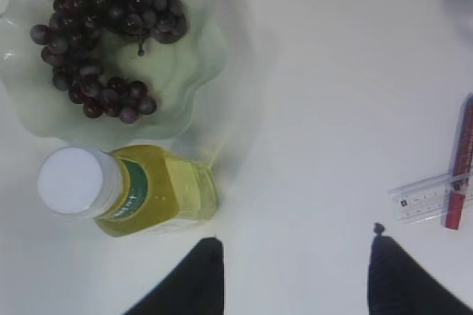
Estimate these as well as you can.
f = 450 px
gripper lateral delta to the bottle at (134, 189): left: 100 mm
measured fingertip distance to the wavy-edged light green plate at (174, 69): 388 mm
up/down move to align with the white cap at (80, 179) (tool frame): down: 32 mm
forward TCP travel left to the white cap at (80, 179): 127 mm
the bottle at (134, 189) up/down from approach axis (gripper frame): down: 53 mm
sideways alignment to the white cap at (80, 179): left: 117 mm
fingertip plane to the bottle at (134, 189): 157 mm
